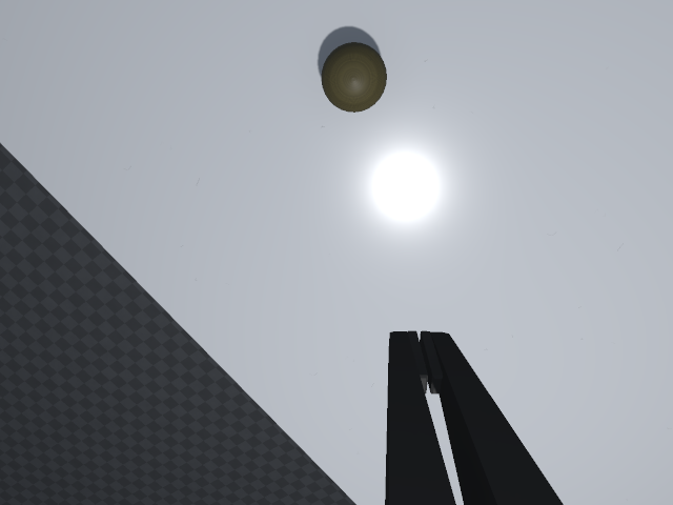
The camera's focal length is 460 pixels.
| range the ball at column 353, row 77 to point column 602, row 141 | 9.8 inches. |
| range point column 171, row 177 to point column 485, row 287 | 13.9 inches. |
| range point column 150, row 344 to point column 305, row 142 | 45.4 inches. |
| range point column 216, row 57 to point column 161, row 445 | 58.5 inches. |
